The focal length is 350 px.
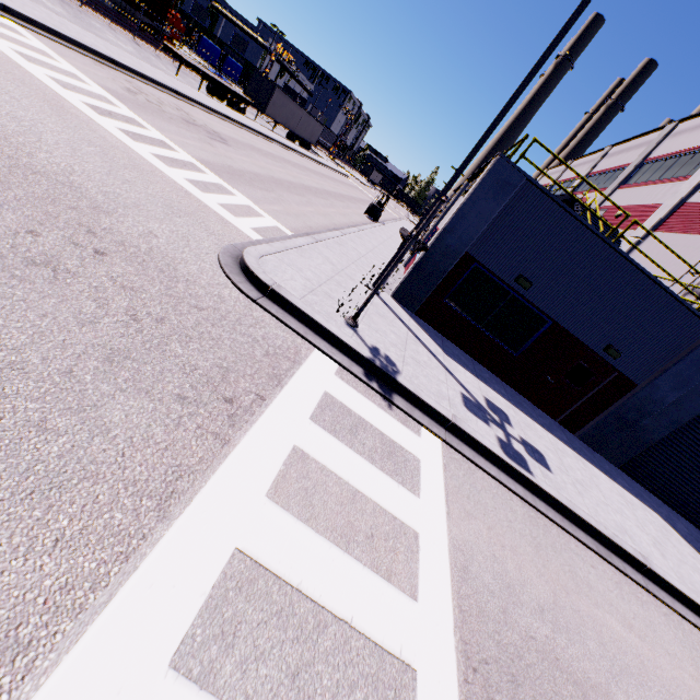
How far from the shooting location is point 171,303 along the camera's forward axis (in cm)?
481

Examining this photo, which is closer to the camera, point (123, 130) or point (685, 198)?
point (123, 130)

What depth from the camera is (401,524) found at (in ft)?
13.8

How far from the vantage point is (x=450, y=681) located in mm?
3086

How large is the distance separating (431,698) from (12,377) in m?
4.32

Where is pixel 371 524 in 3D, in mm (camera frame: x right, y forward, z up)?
(239, 3926, -1957)

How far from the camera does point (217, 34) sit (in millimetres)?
72750

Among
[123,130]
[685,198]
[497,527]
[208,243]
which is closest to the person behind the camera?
[497,527]

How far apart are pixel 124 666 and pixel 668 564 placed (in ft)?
34.9

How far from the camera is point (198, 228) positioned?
725cm

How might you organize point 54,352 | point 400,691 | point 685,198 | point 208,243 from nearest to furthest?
point 400,691 < point 54,352 < point 208,243 < point 685,198

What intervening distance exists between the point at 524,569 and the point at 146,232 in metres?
7.84

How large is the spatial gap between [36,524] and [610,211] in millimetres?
27492

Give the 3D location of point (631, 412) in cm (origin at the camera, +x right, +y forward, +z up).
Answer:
(905, 1125, -202)

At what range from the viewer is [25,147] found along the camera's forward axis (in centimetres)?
565

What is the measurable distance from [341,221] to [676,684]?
1906 cm

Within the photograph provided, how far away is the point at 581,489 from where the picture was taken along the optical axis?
817cm

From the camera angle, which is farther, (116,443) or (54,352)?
(54,352)

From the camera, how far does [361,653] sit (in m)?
2.83

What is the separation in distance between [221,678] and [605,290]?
12.3 meters

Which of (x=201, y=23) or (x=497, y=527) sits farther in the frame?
(x=201, y=23)

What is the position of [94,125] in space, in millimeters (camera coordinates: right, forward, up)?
(-5963, 8172, 5248)

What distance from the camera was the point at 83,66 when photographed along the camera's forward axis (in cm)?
1166
